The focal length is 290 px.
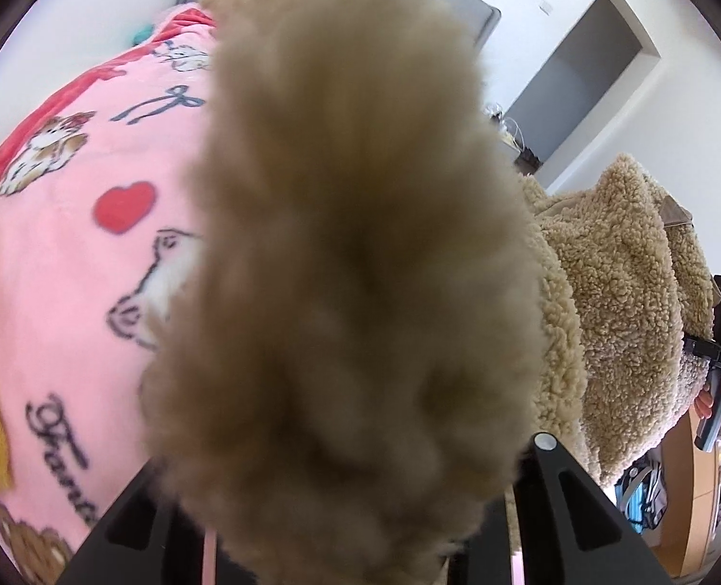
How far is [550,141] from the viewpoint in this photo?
9.066 feet

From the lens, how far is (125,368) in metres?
0.17

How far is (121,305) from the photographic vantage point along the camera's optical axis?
0.20 metres

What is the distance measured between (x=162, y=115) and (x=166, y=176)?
195 millimetres

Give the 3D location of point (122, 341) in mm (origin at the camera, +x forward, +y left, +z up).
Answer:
(184, 195, -39)

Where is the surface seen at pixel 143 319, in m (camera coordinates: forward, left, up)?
(0.206, 0.187, -0.022)

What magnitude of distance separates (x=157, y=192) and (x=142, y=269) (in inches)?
4.90

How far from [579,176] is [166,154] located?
270.7cm

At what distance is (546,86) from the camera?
94.47 inches

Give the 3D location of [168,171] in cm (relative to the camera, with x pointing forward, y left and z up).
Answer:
(32.7, 26.7, 17.0)

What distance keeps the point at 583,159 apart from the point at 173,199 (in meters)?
2.78

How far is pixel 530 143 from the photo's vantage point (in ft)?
9.77

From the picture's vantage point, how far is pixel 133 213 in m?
0.27

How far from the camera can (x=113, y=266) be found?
0.23 m

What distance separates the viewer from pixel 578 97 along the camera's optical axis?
2218mm

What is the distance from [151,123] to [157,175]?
16.6cm

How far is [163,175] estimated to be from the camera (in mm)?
320
